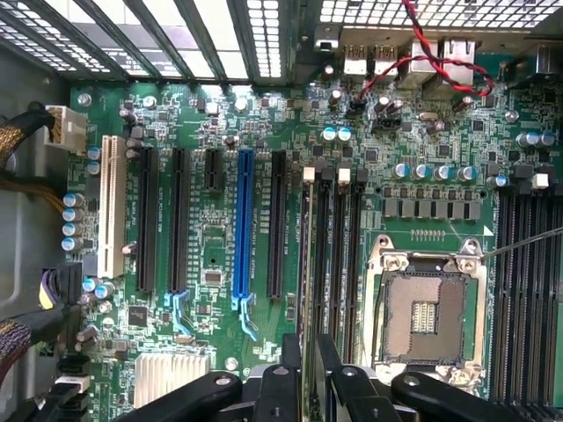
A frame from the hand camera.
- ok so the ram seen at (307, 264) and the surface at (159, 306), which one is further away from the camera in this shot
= surface at (159, 306)
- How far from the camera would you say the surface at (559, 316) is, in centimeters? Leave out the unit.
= 21.6
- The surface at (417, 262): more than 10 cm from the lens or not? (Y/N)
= Y
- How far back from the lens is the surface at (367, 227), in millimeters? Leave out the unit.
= 219
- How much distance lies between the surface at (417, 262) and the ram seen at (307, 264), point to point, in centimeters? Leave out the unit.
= 7.6
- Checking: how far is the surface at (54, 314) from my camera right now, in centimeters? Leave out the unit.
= 16.5
